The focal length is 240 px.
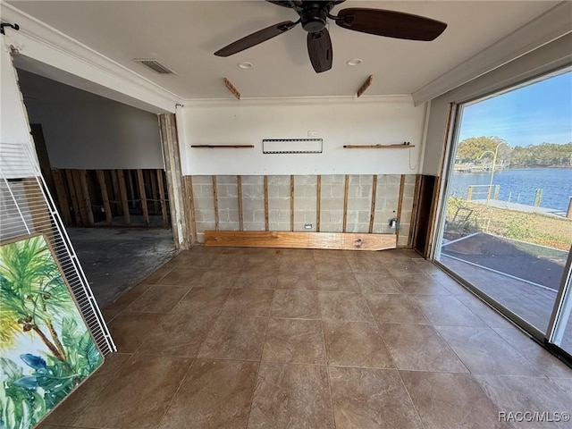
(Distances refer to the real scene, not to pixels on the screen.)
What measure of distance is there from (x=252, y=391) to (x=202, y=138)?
3.97 metres

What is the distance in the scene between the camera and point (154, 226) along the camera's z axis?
5824mm

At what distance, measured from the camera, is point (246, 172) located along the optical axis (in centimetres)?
438

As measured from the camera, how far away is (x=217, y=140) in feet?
14.1

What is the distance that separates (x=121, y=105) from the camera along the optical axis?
507cm

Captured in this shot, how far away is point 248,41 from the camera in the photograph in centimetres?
170

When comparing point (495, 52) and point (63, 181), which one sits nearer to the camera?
point (495, 52)

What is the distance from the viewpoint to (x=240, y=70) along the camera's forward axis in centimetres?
278

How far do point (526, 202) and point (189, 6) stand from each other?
3482 millimetres

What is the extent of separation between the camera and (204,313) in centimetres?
255

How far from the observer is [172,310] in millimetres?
2594

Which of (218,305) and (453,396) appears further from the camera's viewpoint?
(218,305)

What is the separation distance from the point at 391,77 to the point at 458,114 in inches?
46.0

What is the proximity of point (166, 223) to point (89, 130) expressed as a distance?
2.64 m

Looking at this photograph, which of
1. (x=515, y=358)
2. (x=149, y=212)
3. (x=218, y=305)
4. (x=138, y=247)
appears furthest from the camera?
(x=149, y=212)

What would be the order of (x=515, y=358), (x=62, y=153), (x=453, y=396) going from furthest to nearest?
(x=62, y=153), (x=515, y=358), (x=453, y=396)

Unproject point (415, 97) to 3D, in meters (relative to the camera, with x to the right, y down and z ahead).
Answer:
(2.08, -1.88, 3.79)

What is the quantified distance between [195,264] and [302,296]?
1.90 m

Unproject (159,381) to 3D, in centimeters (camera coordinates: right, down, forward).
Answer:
(-95, 125, 177)

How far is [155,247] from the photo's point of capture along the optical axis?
454 cm

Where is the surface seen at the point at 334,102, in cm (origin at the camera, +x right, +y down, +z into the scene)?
(83, -191, 400)

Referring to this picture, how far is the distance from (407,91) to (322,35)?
2.73 meters
